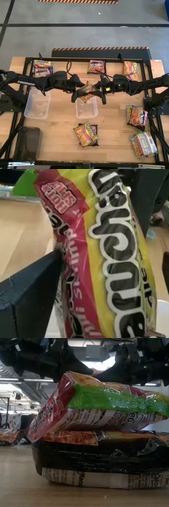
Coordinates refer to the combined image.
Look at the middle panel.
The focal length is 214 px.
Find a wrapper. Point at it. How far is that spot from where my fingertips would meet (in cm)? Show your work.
Where the fingertips would meet: at (110, 260), depth ≈ 11.0 cm
Wrapper: at (95, 239), depth ≈ 8.6 cm
Forward = object depth − fingertip depth = 8.6 − 11.0 = -2.4 cm
Right of the fingertips ≈ -0.8 cm
Down from the fingertips ≈ -1.2 cm
Straight-line distance = √(forward² + right² + down²) = √((-2.4)² + (-0.8)² + (-1.2)²) = 2.8 cm
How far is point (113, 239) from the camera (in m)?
0.084
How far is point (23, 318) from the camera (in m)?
0.065
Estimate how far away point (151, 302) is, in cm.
8.2
